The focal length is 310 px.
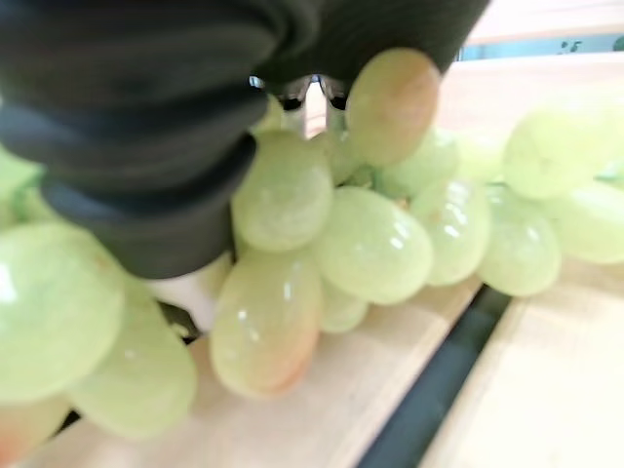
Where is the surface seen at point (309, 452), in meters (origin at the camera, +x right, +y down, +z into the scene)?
(0.003, 0.048, 0.073)

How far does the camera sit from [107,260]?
0.203 feet

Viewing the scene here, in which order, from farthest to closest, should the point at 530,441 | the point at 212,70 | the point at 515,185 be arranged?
1. the point at 515,185
2. the point at 530,441
3. the point at 212,70

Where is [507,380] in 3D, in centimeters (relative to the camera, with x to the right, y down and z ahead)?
(5.6, 3.5, 8.2)

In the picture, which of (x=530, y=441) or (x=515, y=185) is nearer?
(x=530, y=441)

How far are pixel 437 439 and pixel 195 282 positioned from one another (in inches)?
2.68

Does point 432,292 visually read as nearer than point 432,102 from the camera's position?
No

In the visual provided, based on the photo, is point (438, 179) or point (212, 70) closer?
point (212, 70)

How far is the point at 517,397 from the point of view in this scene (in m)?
0.079

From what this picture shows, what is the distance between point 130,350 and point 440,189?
0.088m

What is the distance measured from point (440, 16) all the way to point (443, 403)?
9.0 centimetres

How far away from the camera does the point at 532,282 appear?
0.305 feet

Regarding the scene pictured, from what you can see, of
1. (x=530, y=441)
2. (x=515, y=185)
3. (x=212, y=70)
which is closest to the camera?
(x=212, y=70)

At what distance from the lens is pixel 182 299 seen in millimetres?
71

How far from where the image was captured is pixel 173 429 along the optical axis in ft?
0.264

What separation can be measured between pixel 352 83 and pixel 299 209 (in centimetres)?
4.0

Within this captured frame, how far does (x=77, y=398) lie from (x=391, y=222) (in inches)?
3.20

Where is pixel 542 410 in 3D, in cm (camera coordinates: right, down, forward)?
(6.0, 4.0, 7.5)

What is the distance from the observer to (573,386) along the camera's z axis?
0.078 meters

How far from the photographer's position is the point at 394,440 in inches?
2.95

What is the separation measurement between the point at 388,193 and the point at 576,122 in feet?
0.168

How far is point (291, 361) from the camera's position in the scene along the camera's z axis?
0.231ft

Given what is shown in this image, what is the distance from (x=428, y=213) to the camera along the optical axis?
8.5 cm
